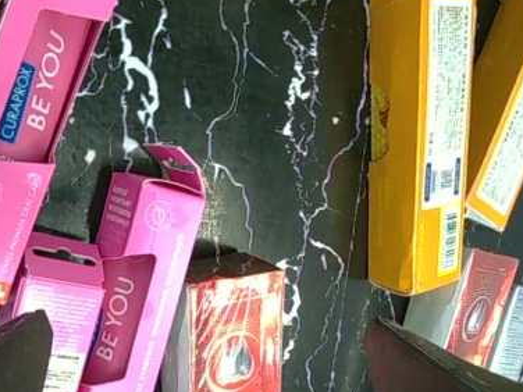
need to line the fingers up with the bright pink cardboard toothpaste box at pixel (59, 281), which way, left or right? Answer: left
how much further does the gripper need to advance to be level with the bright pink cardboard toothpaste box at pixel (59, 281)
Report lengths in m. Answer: 0.060
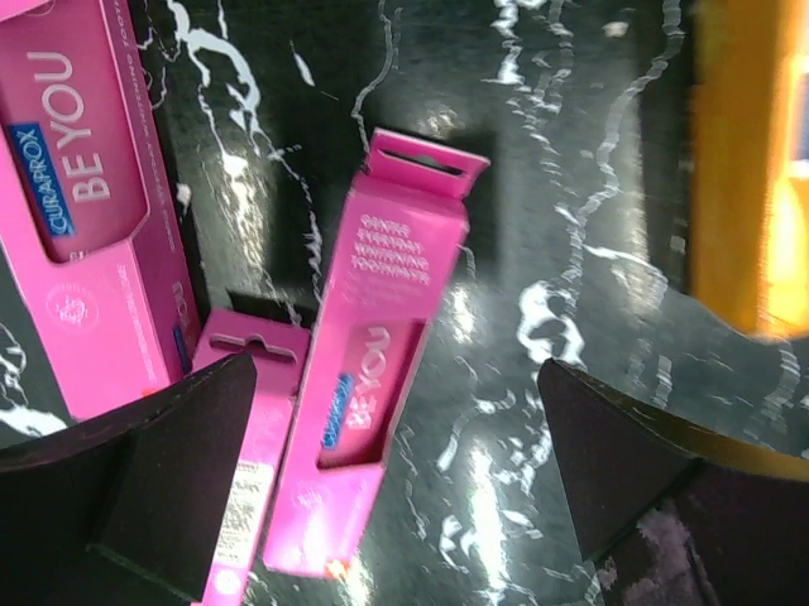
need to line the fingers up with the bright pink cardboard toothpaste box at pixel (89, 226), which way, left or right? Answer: left
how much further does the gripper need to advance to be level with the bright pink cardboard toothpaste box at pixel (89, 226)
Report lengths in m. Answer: 0.031
